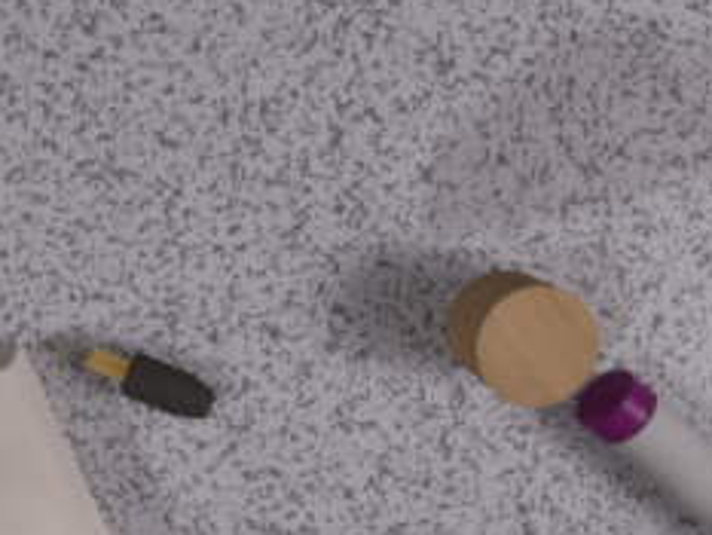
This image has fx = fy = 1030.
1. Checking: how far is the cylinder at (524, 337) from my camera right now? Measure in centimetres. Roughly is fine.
25
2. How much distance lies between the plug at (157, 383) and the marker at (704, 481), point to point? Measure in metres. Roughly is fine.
0.14
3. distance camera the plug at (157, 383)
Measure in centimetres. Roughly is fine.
25
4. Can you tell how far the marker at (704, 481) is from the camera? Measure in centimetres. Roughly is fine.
27
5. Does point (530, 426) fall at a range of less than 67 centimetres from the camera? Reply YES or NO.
YES.
